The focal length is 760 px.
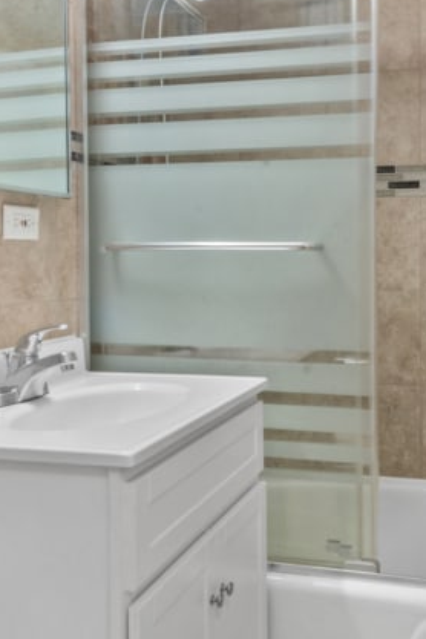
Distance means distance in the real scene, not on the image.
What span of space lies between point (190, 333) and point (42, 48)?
0.79 meters

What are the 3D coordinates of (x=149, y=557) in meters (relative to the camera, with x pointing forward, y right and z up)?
(1.27, -0.09, -0.37)

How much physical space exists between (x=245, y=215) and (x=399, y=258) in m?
0.96

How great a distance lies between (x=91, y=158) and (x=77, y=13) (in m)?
0.38

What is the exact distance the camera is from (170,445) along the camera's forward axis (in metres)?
1.31

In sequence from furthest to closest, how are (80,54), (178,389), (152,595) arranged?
1. (80,54)
2. (178,389)
3. (152,595)

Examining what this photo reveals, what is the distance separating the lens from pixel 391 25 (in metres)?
2.58

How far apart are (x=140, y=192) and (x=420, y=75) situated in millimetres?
1196

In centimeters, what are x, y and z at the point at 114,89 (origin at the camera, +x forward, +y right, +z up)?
(203, -26, 61)

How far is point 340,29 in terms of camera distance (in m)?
1.77

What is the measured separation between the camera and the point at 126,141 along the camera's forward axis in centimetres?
202

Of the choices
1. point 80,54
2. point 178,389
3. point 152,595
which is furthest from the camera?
point 80,54

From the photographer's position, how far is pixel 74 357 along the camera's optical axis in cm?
188

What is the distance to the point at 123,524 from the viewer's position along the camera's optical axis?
1203 mm

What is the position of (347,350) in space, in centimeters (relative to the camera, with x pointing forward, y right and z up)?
(187, 33, -7)

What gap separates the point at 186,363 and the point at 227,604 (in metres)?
0.63

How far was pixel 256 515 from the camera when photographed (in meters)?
1.73

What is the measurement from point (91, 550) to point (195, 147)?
1071 millimetres

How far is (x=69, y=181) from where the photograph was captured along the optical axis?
1.93 meters

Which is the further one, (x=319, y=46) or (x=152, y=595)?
(x=319, y=46)

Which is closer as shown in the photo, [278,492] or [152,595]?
[152,595]

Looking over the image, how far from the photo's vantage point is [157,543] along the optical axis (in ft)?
4.22
